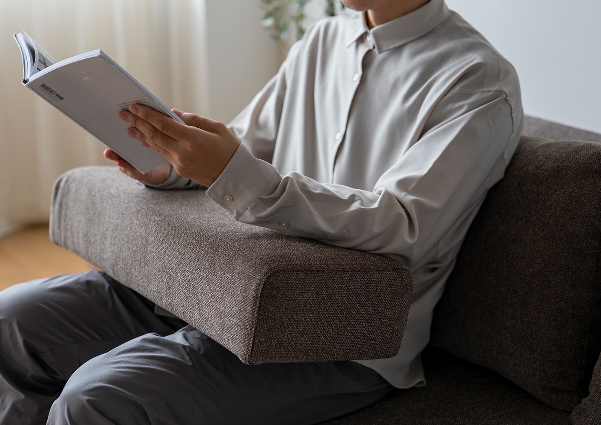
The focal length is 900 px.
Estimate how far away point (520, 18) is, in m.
1.933
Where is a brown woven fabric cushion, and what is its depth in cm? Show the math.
Location: (234, 272)
Edge pixels: (53, 202), (402, 335)
Size in pixels = sqrt((402 - 53)^2 + (335 - 202)^2) = 373 px
Physical size: about 47.5 cm
Depth = focal length * physical size / size in pixels = 900 * 47.5 / 373 = 114.6 cm
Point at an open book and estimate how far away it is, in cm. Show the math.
Location: (92, 96)
Edge pixels: (14, 34), (164, 159)
Size in pixels = sqrt((164 - 14)^2 + (159 - 34)^2) = 195 px
Physical size: about 24.9 cm
Depth = focal length * physical size / size in pixels = 900 * 24.9 / 195 = 114.9 cm
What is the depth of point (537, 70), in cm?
190.6
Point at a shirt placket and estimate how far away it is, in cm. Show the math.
Location: (352, 90)
Edge pixels: (330, 181), (367, 32)
Size in pixels = sqrt((367 - 330)^2 + (181 - 32)^2) = 154 px
Physical size: about 24.8 cm
Depth = focal length * physical size / size in pixels = 900 * 24.8 / 154 = 144.9 cm
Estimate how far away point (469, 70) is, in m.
1.286
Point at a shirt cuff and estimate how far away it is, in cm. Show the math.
Location: (241, 181)
Edge pixels: (220, 204), (262, 159)
Size in pixels = sqrt((262 - 220)^2 + (204 - 159)^2) = 62 px
Physical size: about 7.9 cm
Depth = focal length * physical size / size in pixels = 900 * 7.9 / 62 = 114.7 cm
